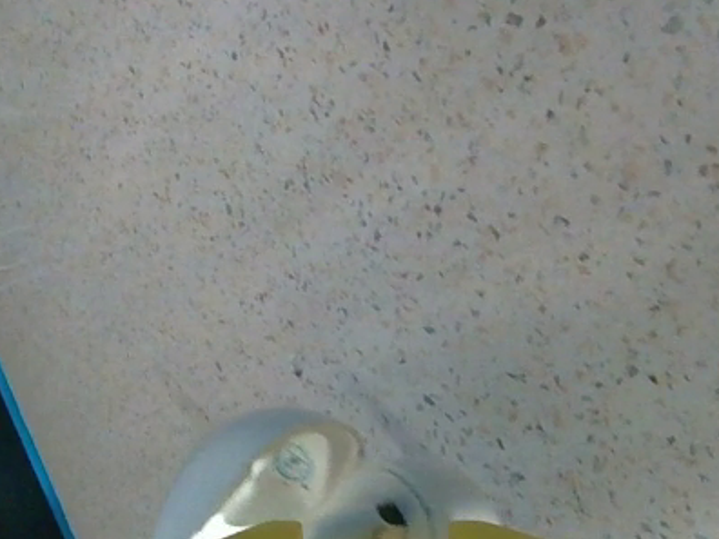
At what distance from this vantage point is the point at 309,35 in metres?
0.233

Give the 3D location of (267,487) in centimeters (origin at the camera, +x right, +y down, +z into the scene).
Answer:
(-1.3, 3.2, 10.3)

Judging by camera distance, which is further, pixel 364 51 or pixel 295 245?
pixel 295 245

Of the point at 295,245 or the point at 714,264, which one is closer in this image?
the point at 714,264

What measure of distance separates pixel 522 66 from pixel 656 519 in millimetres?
125

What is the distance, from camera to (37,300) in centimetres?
51.4

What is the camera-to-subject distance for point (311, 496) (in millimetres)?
105

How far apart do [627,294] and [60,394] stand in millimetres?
477

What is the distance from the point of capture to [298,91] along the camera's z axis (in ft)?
0.804

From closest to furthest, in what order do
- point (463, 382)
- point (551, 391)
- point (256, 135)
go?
1. point (551, 391)
2. point (463, 382)
3. point (256, 135)

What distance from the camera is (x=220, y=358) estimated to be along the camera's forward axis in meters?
0.339

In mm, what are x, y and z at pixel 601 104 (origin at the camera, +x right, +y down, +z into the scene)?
(57, -39, 168)

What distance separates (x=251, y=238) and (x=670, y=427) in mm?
175

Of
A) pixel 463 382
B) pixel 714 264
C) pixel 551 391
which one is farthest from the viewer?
pixel 463 382

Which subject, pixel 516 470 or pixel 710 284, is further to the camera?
pixel 516 470

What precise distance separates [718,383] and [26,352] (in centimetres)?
54.6

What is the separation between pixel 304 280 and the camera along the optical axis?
10.74 inches

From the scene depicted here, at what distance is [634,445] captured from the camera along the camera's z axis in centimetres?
18.7

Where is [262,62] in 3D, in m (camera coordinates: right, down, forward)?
(-0.034, -0.073, 0.254)

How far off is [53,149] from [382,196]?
26.5 centimetres

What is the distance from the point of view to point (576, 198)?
18.0 centimetres

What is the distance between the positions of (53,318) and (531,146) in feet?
1.355

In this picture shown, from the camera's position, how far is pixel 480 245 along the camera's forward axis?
0.206 metres
